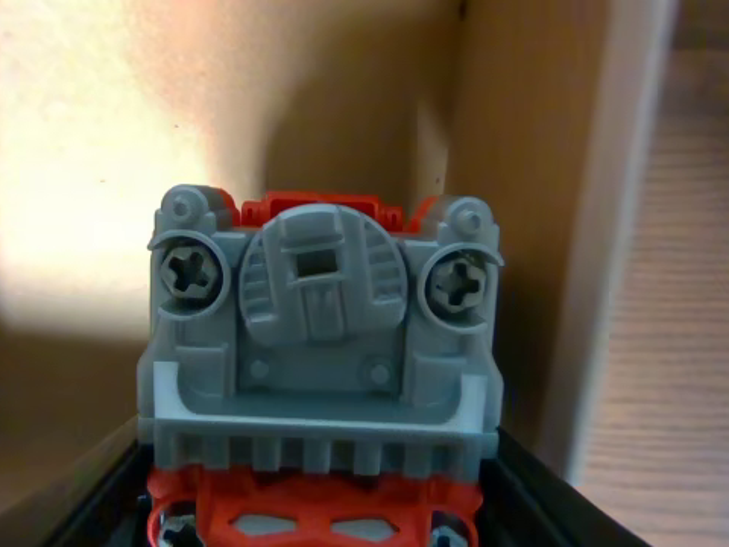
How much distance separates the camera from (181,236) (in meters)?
0.069

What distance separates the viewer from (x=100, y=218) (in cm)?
16.5

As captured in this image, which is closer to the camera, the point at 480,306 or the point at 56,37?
the point at 480,306

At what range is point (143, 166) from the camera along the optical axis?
0.537 ft

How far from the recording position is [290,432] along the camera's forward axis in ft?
0.218

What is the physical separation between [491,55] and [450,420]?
112 millimetres

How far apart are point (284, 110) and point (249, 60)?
2.0cm

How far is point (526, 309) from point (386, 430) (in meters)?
0.050

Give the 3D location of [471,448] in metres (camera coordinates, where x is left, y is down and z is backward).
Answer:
(-0.015, 0.025, -0.071)

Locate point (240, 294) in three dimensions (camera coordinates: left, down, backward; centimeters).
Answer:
(1.7, 0.3, -6.8)

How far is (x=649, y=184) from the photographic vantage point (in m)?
0.187

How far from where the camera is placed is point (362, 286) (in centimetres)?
6.8

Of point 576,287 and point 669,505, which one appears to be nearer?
point 576,287

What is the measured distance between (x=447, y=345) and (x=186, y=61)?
13.9 centimetres

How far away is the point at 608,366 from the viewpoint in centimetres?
19.8

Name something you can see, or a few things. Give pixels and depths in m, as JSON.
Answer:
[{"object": "red-and-grey toy", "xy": [321, 325], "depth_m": 0.068}]

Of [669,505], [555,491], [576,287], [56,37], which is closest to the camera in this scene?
[555,491]

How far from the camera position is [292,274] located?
0.067 m
